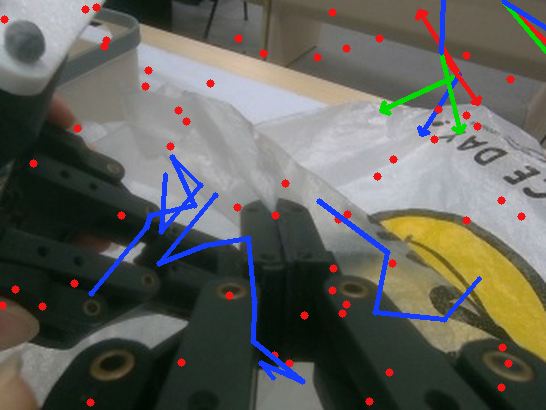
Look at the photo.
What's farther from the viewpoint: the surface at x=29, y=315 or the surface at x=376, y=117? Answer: surface at x=376, y=117
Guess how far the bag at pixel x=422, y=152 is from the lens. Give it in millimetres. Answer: 255
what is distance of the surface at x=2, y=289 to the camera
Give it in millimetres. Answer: 69
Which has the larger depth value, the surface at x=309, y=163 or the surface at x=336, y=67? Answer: surface at x=336, y=67
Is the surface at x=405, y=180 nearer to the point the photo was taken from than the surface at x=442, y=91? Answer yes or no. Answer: Yes.
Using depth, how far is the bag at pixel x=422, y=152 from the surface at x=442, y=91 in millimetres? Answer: 2037
